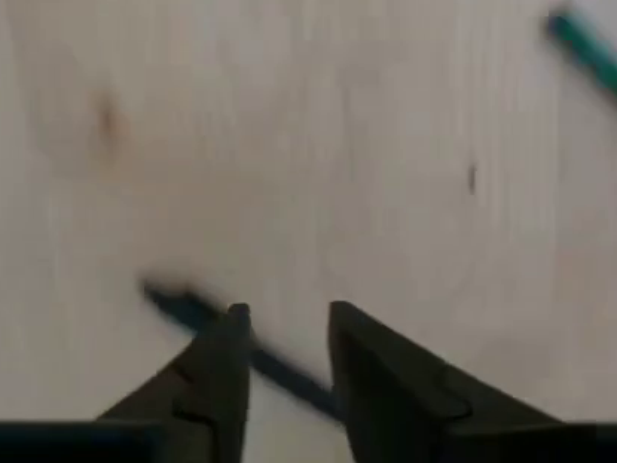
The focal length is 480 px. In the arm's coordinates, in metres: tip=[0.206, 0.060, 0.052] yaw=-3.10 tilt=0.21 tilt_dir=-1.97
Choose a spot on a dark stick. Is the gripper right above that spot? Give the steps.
Dark stick: pixel (195, 314)
Spot straight below the gripper: (255, 261)
Gap right in the picture ≈ -0.022 m
Gap up in the picture ≈ -0.018 m
Picture right, in the arm's axes = (cos(yaw), sin(yaw)) = (cos(-3.10), sin(-3.10)) = (-0.999, -0.042)
Picture up, in the arm's axes = (-sin(yaw), cos(yaw)) = (0.042, -0.999)
Move = gap right · picture right + gap up · picture up = -0.022 · (-0.999, -0.042) + (-0.018) · (0.042, -0.999) = (0.021, 0.019) m
New position = tip + move = (0.206, 0.060) + (0.021, 0.019) = (0.227, 0.079) m
Distance to move = √(0.021² + 0.019²) = 0.028 m
Lined up (within 0.02 m)? 0.028 ≥ 0.02, so no
